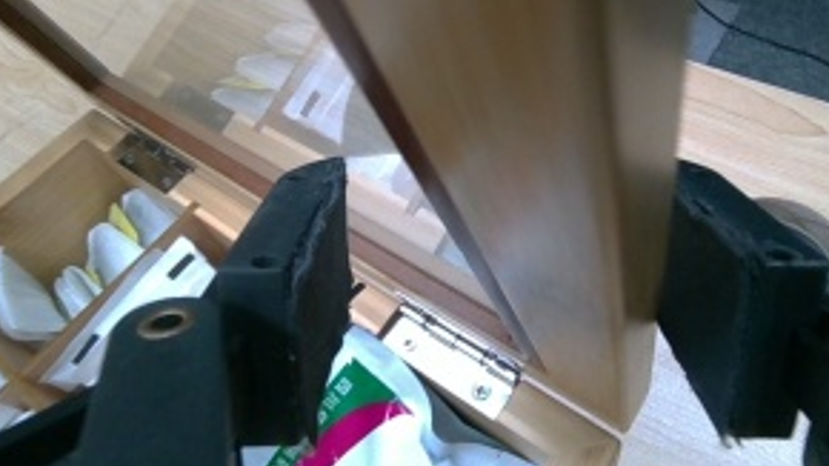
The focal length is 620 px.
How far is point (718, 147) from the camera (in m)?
0.28
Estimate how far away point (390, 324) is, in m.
0.17
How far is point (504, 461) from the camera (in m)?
0.16
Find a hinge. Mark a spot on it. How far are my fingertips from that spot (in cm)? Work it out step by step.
Where the fingertips would meet: at (491, 193), depth ≈ 11.2 cm
Hinge: at (441, 350), depth ≈ 16.5 cm
Forward = object depth − fingertip depth = 16.5 − 11.2 = 5.3 cm
Right of the fingertips ≈ -0.9 cm
Down from the fingertips ≈ 4.5 cm
Straight-line distance = √(forward² + right² + down²) = √(5.3² + (-0.9)² + 4.5²) = 7.0 cm
